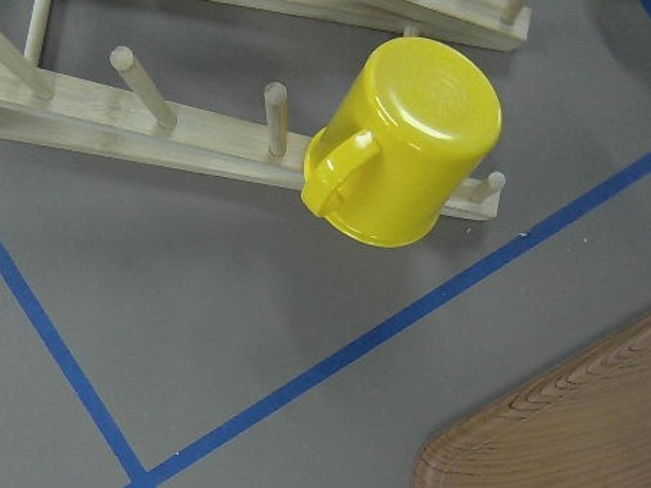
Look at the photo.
- How long do you think the yellow plastic cup is, in cm? Answer in JSON.
- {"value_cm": 9.4}
- Give your best guess for how wide the yellow plastic cup is. Measure in cm. Answer in JSON.
- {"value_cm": 6.3}
